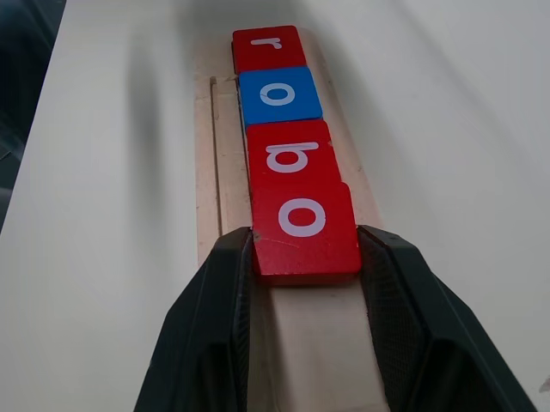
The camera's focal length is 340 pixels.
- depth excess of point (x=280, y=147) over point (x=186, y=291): 5 cm.
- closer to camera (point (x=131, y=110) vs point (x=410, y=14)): Point (x=131, y=110).
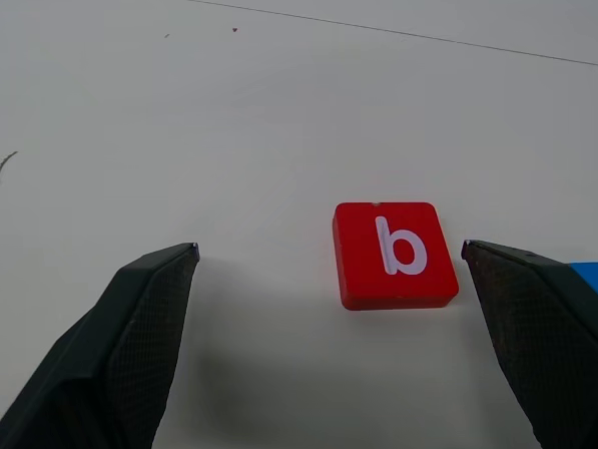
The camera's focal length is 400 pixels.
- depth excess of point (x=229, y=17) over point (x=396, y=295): 9 cm.
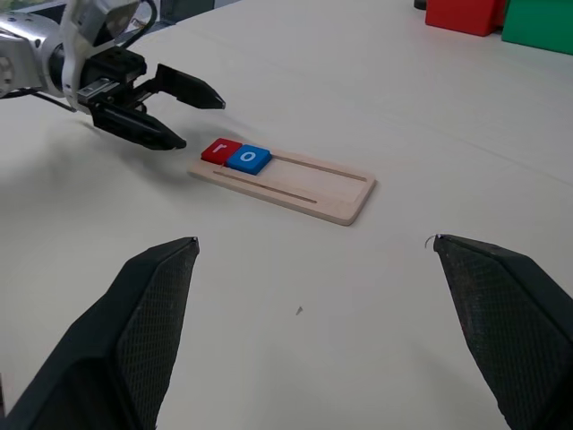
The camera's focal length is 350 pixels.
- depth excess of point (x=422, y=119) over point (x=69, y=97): 6 cm.
